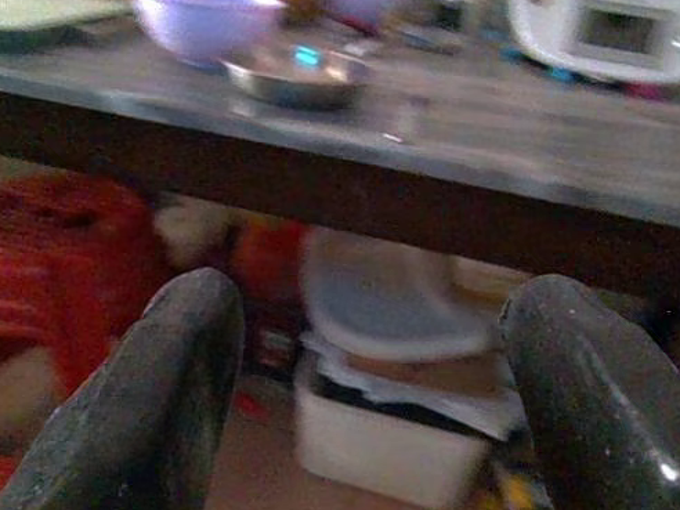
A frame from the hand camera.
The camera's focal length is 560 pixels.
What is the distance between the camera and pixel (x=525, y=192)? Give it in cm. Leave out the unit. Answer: 40.5
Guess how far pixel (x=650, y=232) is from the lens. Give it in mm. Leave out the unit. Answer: 406
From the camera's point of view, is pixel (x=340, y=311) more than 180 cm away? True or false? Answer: false
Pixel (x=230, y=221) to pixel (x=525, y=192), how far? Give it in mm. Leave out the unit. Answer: 771
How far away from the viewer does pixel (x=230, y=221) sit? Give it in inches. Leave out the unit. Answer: 43.0
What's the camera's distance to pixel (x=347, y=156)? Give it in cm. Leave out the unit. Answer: 41.8
